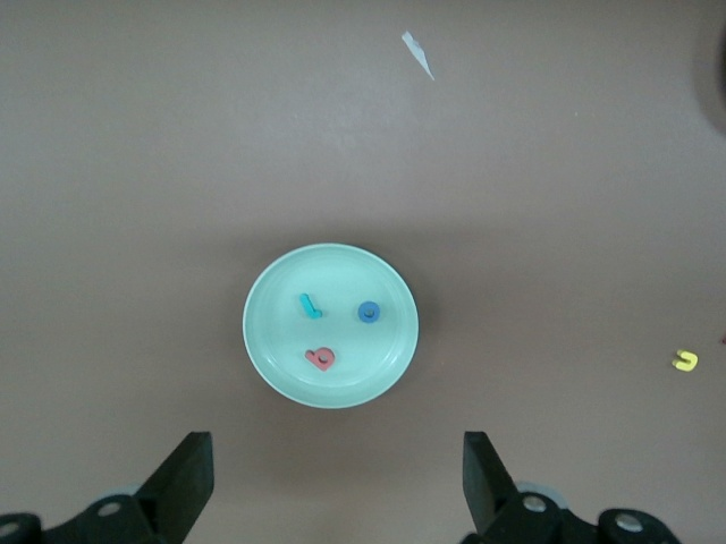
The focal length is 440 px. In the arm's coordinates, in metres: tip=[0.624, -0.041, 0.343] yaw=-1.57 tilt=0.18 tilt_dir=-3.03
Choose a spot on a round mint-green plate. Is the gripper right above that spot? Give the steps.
Round mint-green plate: at (279, 351)
Going straight down, the gripper lands at: (350, 253)
Error right in the picture ≈ -0.087 m
Error up in the picture ≈ -0.117 m
Picture right, in the arm's axes = (cos(yaw), sin(yaw)) = (cos(-1.57), sin(-1.57)) = (0.001, -1.000)
Picture up, in the arm's axes = (-sin(yaw), cos(yaw)) = (1.000, 0.001)
Move = error right × picture right + error up × picture up = -0.087 × (0.001, -1.000) + (-0.117) × (1.000, 0.001) = (-0.117, 0.087) m
New position = tip + move = (0.624, -0.041) + (-0.117, 0.087) = (0.507, 0.046) m
Distance to move = √((-0.117)² + 0.087²) = 0.146 m
Lined up (within 0.02 m)? 0.146 ≥ 0.02, so no
